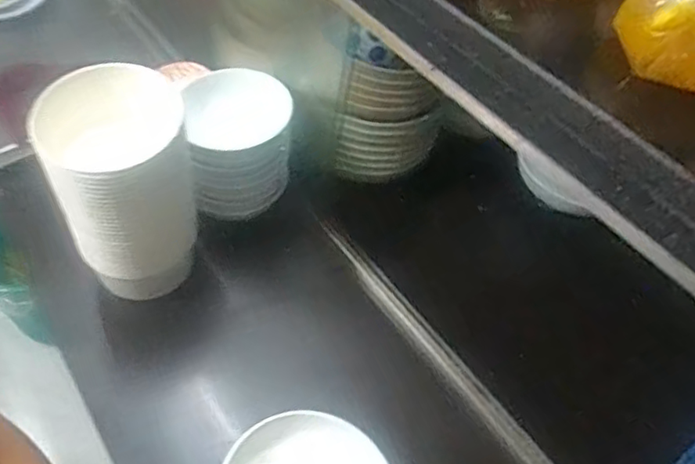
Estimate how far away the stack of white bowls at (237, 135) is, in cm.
75.5
